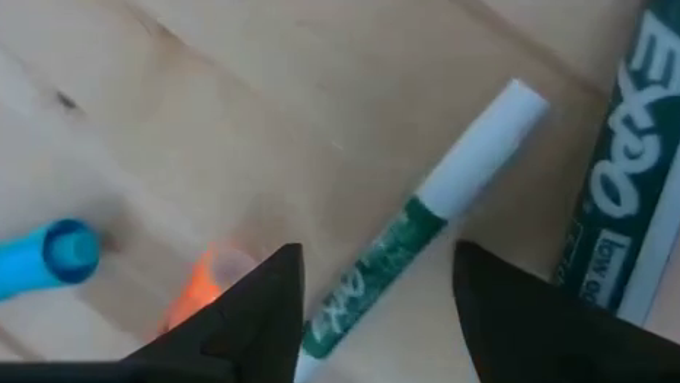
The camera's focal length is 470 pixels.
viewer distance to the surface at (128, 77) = 10.9 cm
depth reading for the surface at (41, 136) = 12.2 cm
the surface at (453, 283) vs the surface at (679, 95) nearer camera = the surface at (679, 95)
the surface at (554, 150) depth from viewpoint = 9.1 cm
